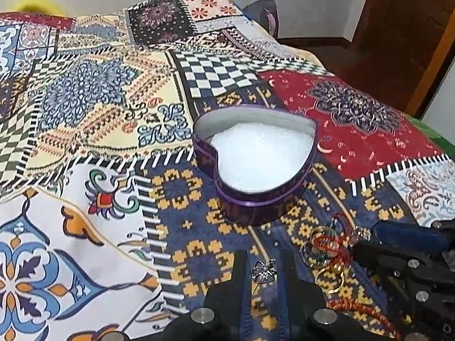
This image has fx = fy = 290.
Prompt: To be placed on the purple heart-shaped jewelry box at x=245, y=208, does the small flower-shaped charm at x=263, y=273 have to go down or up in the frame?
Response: up

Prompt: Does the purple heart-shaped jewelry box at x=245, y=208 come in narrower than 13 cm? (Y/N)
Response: Y

